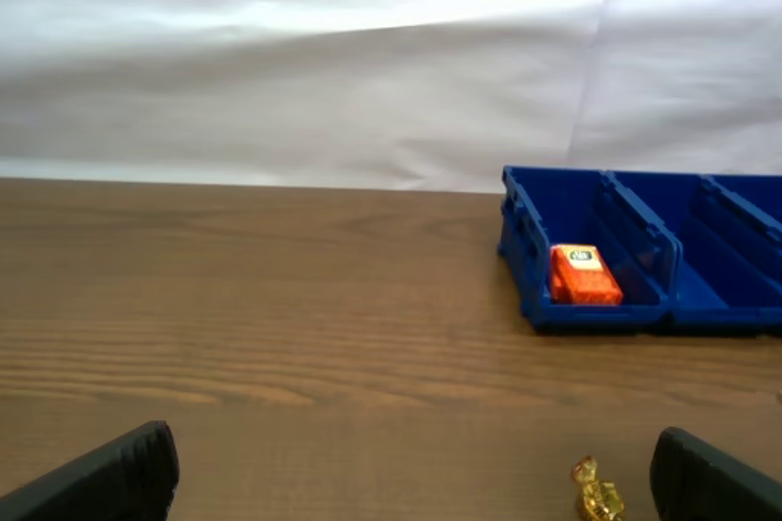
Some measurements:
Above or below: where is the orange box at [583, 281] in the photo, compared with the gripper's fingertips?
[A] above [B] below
[A] above
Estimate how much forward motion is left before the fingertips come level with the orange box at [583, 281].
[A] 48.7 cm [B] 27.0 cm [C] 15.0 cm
[B] 27.0 cm
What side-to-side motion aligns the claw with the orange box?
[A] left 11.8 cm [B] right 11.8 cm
[B] right 11.8 cm
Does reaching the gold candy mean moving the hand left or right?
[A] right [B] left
[A] right
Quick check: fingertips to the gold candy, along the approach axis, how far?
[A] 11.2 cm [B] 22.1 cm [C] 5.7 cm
[A] 11.2 cm
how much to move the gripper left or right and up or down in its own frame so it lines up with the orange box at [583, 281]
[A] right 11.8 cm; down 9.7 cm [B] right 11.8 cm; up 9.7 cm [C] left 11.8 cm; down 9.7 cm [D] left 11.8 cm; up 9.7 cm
[A] right 11.8 cm; down 9.7 cm
